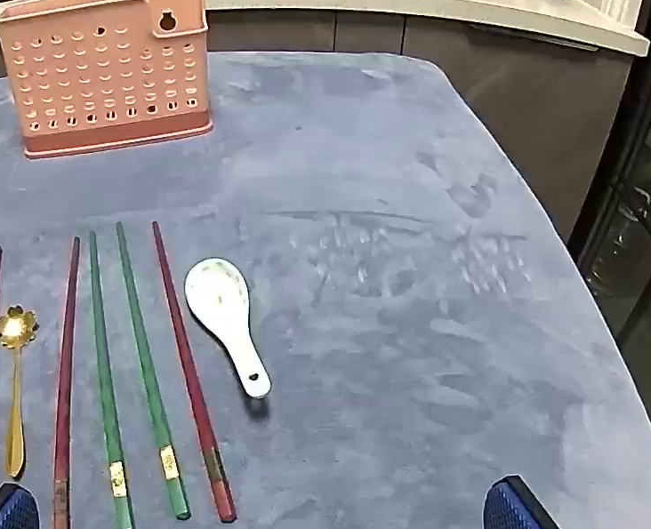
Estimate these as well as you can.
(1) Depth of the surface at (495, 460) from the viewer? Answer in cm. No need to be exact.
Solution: About 28 centimeters.
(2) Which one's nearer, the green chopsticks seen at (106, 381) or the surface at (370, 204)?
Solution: The green chopsticks seen at (106, 381) is in front.
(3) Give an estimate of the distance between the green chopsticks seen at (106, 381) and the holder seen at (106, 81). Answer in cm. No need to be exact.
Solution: The distance is about 29 centimeters.
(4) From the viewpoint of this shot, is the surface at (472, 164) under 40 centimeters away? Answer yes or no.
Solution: No
